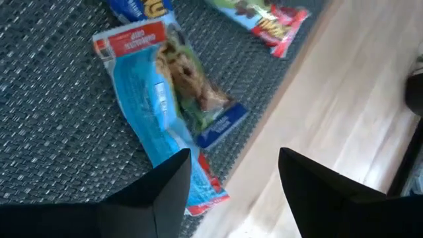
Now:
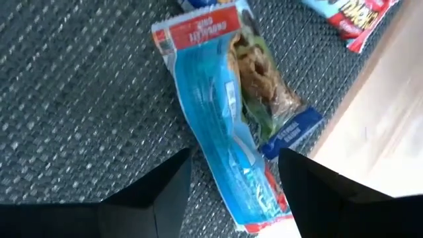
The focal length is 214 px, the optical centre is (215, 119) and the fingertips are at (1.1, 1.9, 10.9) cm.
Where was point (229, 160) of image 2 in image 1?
[163, 149]
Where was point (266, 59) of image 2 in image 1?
[191, 63]
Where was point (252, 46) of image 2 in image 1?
[179, 53]
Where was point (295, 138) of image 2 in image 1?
[225, 129]
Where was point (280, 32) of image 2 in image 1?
[212, 40]
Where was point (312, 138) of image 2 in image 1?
[244, 130]
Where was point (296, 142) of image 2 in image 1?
[226, 132]
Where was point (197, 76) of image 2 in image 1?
[132, 79]
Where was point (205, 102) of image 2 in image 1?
[140, 101]
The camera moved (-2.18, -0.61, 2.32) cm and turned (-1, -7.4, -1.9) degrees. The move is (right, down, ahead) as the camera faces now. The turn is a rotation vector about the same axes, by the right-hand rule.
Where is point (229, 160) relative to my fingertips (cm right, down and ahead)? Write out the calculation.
Match in image 1: (163, 149)
Lens distortion: small
Without the rotation = (163, 149) rotated by (1, 7.4, 1.9) degrees = (191, 143)
Parallax in x = 191 − 229 = -38 px
Pixels from centre = 191 − 215 = -24 px
Depth = (focal length × move right − pixels from centre × move ahead) ÷ parallax = (214 × (-2.18) − (-24) × 2.32) ÷ (-38) = (-466.52 − (-55.68)) ÷ (-38) = -410.84 ÷ (-38) = 10.8 cm
Right of the camera = (x − centre x) × depth ÷ focal length = (229 − 215) × 10.8 ÷ 214 = 0.7 cm
Down from the camera = (y − centre y) × depth ÷ focal length = (160 − 119) × 10.8 ÷ 214 = 2.1 cm
From the fingertips = (right, down, depth) − fingertips = (0.7, 2.1, 10.8) − (1.1, 1.9, 10.9) = (-0.4, 0.2, -0.1) cm
Is that point where the fingertips would close? yes
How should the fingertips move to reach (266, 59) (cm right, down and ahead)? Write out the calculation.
Match in image 1: (191, 63)
Lens distortion: small
Without the rotation = (191, 63) rotated by (1, 7.4, 1.9) degrees = (221, 59)
Parallax in x = 221 − 266 = -45 px
Pixels from centre = 221 − 215 = 6 px
Depth = (focal length × move right − pixels from centre × move ahead) ÷ parallax = (214 × (-2.18) − 6 × 2.32) ÷ (-45) = (-466.52 − 13.92) ÷ (-45) = -480.44 ÷ (-45) = 10.7 cm
Right of the camera = (x − centre x) × depth ÷ focal length = (266 − 215) × 10.7 ÷ 214 = 2.5 cm
Down from the camera = (y − centre y) × depth ÷ focal length = (59 − 119) × 10.7 ÷ 214 = -3.0 cm
From the fingertips = (right, down, depth) − fingertips = (2.5, -3.0, 10.7) − (1.1, 1.9, 10.9) = (1.4, -4.9, -0.2) cm
Is that point where the fingertips would close? no
